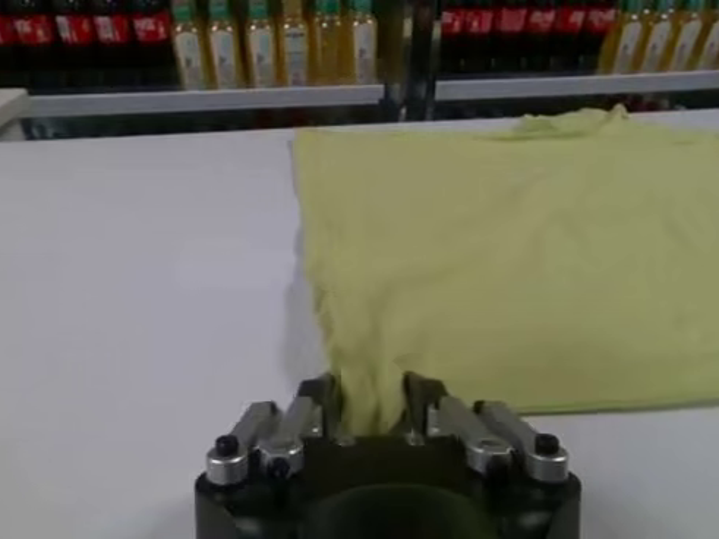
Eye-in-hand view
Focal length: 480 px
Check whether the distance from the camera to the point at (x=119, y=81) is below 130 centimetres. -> Yes.
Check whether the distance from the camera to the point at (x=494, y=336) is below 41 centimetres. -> Yes.
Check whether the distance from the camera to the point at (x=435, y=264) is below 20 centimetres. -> No.
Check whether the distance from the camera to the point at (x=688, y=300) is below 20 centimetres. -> No.
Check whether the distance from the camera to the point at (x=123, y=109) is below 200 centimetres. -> Yes.
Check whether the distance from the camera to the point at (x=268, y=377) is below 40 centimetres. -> Yes.
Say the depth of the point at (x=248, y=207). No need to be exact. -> Looks like 41 centimetres.
